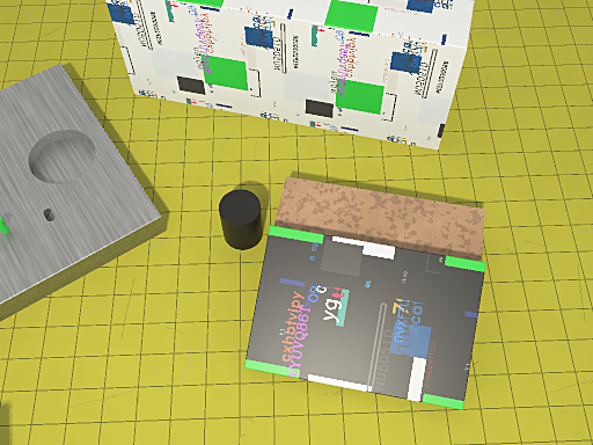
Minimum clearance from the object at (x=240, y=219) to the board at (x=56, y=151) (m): 0.039m
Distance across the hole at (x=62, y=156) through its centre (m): 0.046m
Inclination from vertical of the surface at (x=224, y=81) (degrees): 0°
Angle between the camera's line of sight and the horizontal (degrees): 60°
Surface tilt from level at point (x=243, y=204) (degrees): 0°
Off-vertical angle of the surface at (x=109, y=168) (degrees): 90°
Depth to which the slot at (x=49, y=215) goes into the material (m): 0.007m
